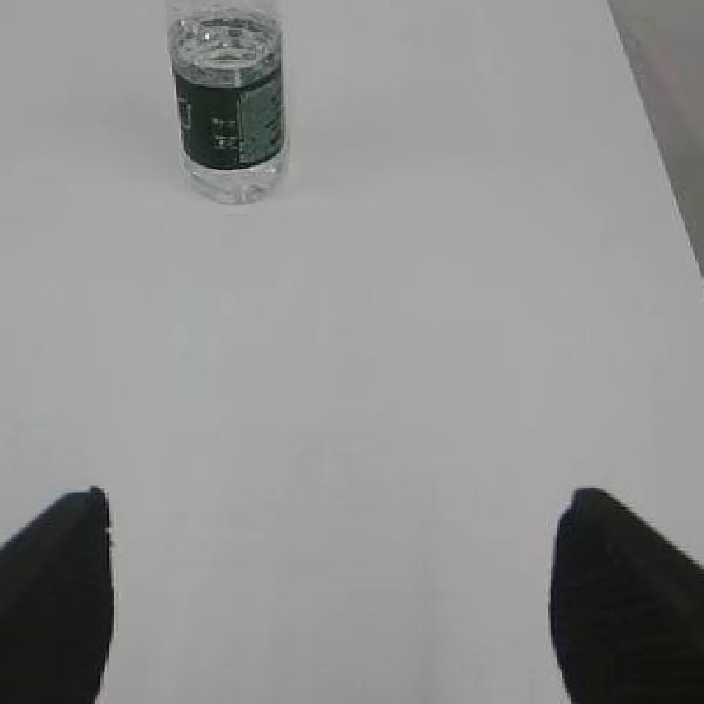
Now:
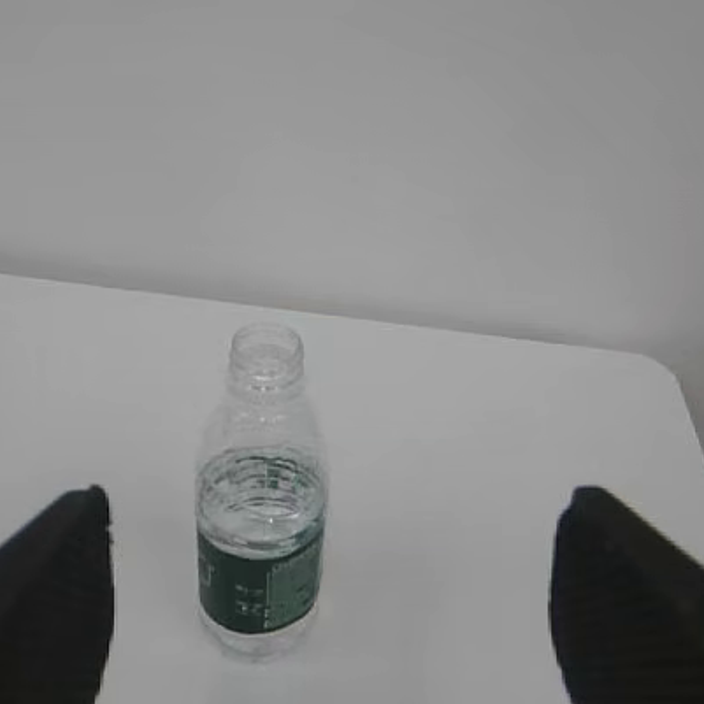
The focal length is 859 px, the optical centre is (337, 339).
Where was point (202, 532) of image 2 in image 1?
[177, 70]
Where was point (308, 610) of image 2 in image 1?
[277, 151]
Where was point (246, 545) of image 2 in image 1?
[215, 74]
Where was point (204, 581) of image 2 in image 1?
[185, 126]
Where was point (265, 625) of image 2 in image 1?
[241, 160]
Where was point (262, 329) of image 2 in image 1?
out of view
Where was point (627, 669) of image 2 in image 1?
on the gripper
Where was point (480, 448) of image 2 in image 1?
[422, 50]
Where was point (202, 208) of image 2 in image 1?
out of view
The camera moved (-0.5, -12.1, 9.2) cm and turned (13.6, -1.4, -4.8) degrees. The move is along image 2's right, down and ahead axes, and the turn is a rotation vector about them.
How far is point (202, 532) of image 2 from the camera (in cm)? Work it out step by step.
Match in image 1: (177, 70)
Lens distortion: small
Corrected for the turn = (177, 70) rotated by (-13.6, 1.4, 4.8) degrees = (219, 272)
Parallax in y = 272 - 532 = -260 px
Pixels from centre = 272 - 339 = -67 px
Depth = (focal length * move down - pixels from centre * move ahead) / parallax = (859 * (-12.1) - (-67) * 9.2) / (-260) = (-10393.9 - (-616.4)) / (-260) = -9777.5 / (-260) = 37.6 cm
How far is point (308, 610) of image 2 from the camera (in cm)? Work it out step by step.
Match in image 1: (277, 151)
Lens distortion: small
Corrected for the turn = (277, 151) rotated by (-13.6, 1.4, 4.8) degrees = (306, 354)
Parallax in y = 354 - 610 = -256 px
Pixels from centre = 354 - 339 = 15 px
Depth = (focal length * move down - pixels from centre * move ahead) / parallax = (859 * (-12.1) - 15 * 9.2) / (-256) = (-10393.9 - 138) / (-256) = -10531.9 / (-256) = 41.1 cm
